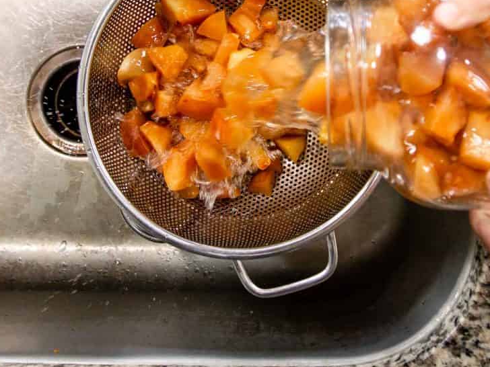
| the sink drain len | 9 centimeters |
| the strainer handle at [295, 284] long side | 8 centimeters |
| the metal strainer range from camera | 82 centimeters |
| farther from viewpoint the strainer rim vs the sink drain | the sink drain |
